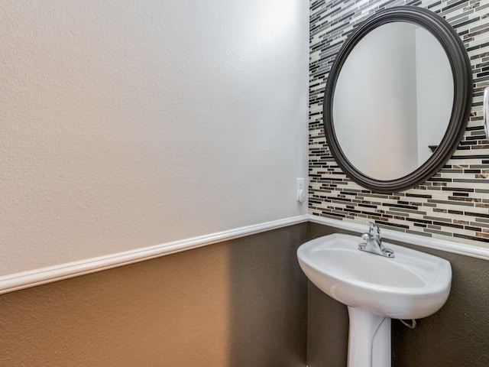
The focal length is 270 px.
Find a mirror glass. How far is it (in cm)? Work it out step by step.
Pixel: (393, 101)
Endpoints: (375, 179), (410, 23)
Size in the image = sqrt((410 - 375)**2 + (179 - 23)**2) = 160 px
Actual size ~ 62.5 cm
Depth = focal length * actual size / size in the image = 270 * 62.5 / 160 = 105.5 cm
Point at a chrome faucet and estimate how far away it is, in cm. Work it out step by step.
Pixel: (374, 241)
Endpoints: (367, 222), (386, 257)
Size in the image = sqrt((386 - 367)**2 + (257 - 222)**2) = 40 px
Actual size ~ 15.2 cm
Depth = focal length * actual size / size in the image = 270 * 15.2 / 40 = 102.6 cm
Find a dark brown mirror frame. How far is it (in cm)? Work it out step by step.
Pixel: (457, 107)
Endpoints: (382, 193), (428, 11)
Size in the image = sqrt((428 - 382)**2 + (193 - 11)**2) = 188 px
Actual size ~ 65.1 cm
Depth = focal length * actual size / size in the image = 270 * 65.1 / 188 = 93.5 cm
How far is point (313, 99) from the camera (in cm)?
131.6
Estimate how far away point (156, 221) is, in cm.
87.2
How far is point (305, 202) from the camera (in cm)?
132.7
